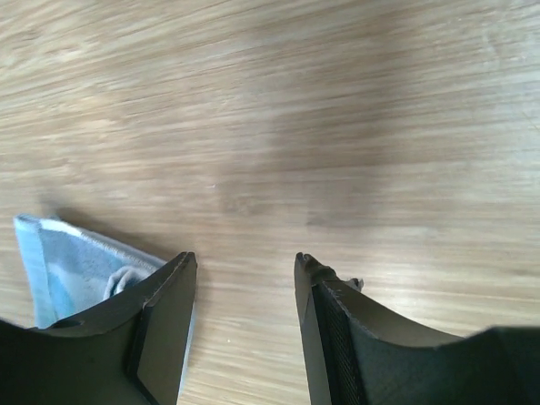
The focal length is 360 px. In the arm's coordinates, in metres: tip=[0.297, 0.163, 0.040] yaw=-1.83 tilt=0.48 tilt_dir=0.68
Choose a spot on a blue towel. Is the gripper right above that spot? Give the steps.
Blue towel: at (76, 268)
Where the gripper would land: (266, 226)
Offset right in the image ≈ -0.125 m
Offset up in the image ≈ -0.058 m
Image right, in the arm's axes = (cos(yaw), sin(yaw)) = (cos(-1.83), sin(-1.83)) = (-0.256, -0.967)
Image up, in the arm's axes = (-sin(yaw), cos(yaw)) = (0.967, -0.256)
Move = offset right × image right + offset up × image up = -0.125 × (-0.256, -0.967) + (-0.058) × (0.967, -0.256) = (-0.024, 0.136) m
Goal = tip + move = (0.297, 0.163) + (-0.024, 0.136) = (0.273, 0.299) m
Length of the move = √((-0.024)² + 0.136²) = 0.138 m
Lined up (within 0.02 m)? 0.138 ≥ 0.02, so no
